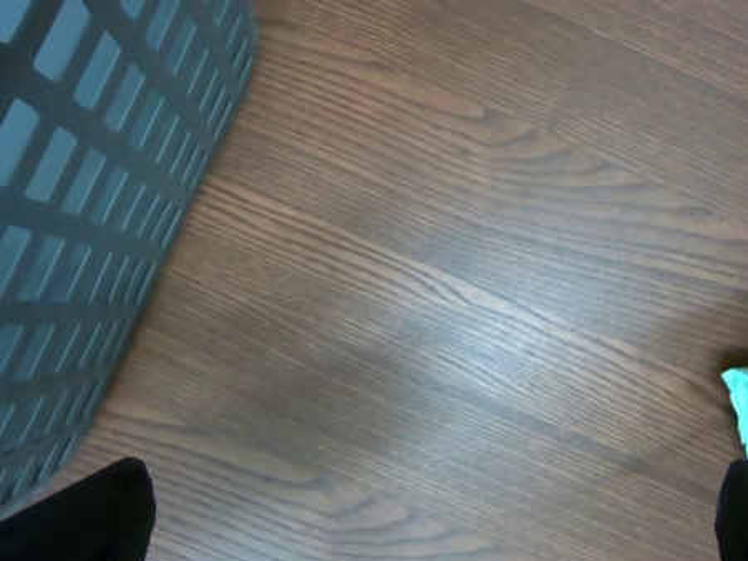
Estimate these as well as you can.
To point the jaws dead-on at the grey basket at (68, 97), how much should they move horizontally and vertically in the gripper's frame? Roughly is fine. 12 cm left and 5 cm up
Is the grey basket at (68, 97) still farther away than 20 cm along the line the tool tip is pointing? No
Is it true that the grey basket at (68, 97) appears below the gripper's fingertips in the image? No
